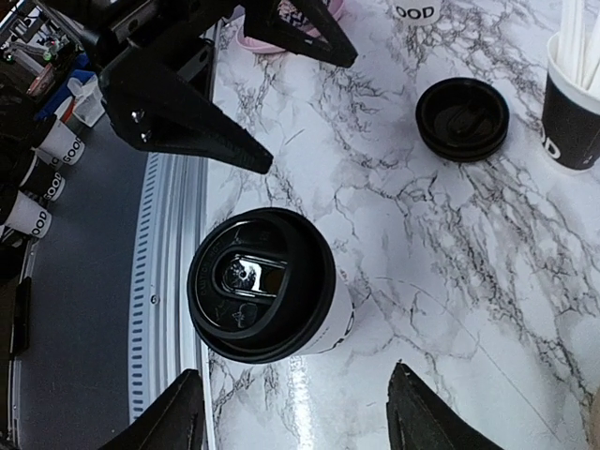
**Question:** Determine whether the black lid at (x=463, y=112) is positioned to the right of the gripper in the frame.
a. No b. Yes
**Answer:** b

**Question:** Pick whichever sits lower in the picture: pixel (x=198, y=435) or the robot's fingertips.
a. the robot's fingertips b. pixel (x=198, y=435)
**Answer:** b

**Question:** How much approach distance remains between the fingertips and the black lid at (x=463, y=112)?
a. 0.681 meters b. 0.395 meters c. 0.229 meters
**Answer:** c

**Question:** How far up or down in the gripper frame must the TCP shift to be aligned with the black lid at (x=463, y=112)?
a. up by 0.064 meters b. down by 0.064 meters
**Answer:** a

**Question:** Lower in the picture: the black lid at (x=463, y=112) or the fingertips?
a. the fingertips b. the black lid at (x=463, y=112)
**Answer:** a

